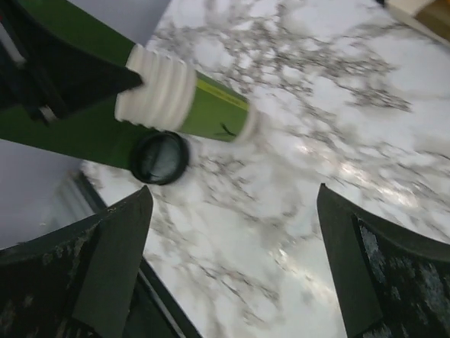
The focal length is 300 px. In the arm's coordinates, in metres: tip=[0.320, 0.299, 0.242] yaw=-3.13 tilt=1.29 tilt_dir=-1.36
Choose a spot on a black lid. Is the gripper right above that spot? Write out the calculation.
Black lid: pixel (160, 156)
Spot straight below the gripper: (357, 233)
Gap right in the image ≈ -0.291 m
Gap up in the image ≈ 0.140 m
Image right, in the arm's axes = (cos(yaw), sin(yaw)) = (cos(-3.13), sin(-3.13)) = (-1.000, -0.012)
Image up, in the arm's axes = (-sin(yaw), cos(yaw)) = (0.012, -1.000)
Move = gap right · image right + gap up · image up = -0.291 · (-1.000, -0.012) + 0.140 · (0.012, -1.000) = (0.293, -0.137) m
Goal = tip + move = (0.320, 0.299) + (0.293, -0.137) = (0.613, 0.162) m
Distance to move = √(0.293² + (-0.137)²) = 0.323 m
Lined up (within 0.02 m)? 0.323 ≥ 0.02, so no
